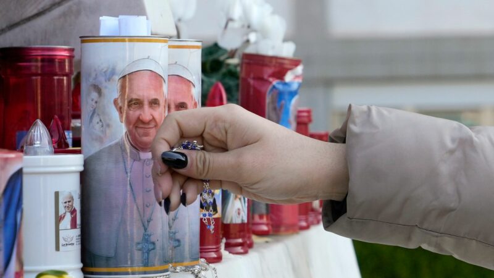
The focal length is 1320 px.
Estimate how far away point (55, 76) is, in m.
1.055
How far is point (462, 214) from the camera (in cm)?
105.7
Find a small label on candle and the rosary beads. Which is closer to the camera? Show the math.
Small label on candle: at (67, 220), depth: about 96.5 cm
Rosary beads: at (205, 193), depth: about 110.5 cm
Compare the depths: 96.5 < 110.5
Closer: small label on candle
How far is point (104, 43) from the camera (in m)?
0.993
